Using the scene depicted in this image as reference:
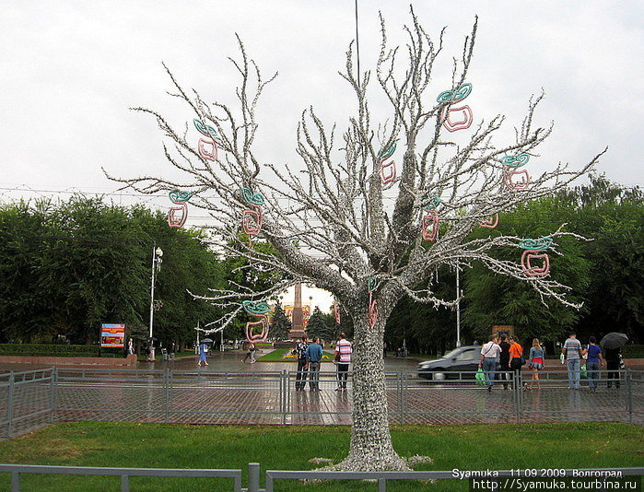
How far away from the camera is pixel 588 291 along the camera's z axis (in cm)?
4122

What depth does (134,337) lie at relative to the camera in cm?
4753

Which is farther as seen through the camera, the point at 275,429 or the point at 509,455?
the point at 275,429

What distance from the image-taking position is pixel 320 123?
9.27m

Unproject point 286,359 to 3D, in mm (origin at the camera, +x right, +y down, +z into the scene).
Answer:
(-2706, 8796, 50656)

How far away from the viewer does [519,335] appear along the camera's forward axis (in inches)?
1423

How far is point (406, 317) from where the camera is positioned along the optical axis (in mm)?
58750

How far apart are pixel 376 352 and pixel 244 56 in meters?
4.31

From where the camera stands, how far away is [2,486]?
489 cm

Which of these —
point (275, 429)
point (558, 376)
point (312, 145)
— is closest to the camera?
point (312, 145)

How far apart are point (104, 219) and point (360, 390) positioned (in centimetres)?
3755

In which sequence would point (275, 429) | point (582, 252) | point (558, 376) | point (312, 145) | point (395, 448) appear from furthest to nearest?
1. point (582, 252)
2. point (558, 376)
3. point (275, 429)
4. point (395, 448)
5. point (312, 145)

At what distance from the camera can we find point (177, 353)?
66312 mm

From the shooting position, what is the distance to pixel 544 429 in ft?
44.0

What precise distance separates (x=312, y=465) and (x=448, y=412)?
20.5 feet

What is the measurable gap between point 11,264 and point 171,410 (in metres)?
33.6

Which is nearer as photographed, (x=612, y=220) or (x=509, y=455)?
(x=509, y=455)

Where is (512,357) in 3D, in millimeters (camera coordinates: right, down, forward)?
(5925, 3449, 20359)

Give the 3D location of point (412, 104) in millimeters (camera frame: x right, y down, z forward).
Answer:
(1181, -1850, 8570)

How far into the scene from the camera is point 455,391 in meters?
16.2

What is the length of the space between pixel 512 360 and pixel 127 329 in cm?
3183

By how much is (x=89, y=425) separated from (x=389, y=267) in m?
8.31

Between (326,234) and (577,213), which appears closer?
(326,234)
